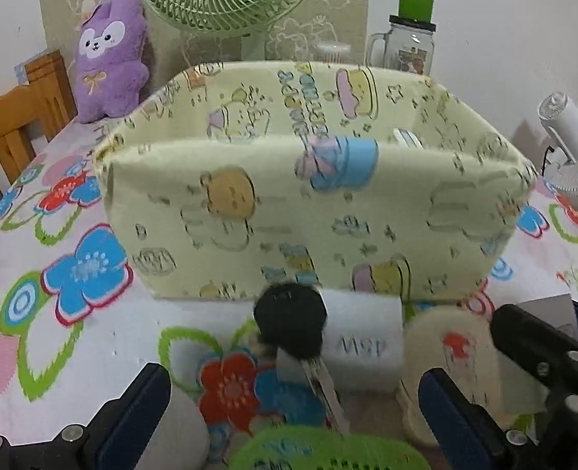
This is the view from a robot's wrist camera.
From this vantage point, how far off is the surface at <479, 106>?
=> 23.6 in or so.
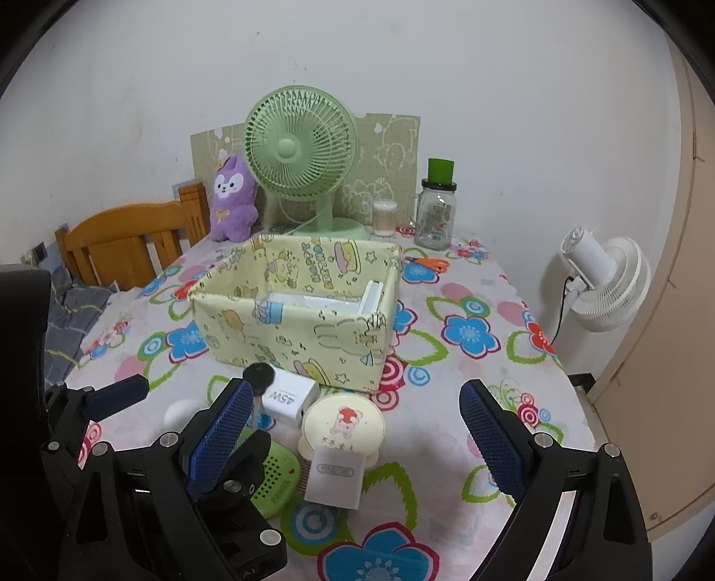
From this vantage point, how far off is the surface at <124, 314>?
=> 14.4 in or so.
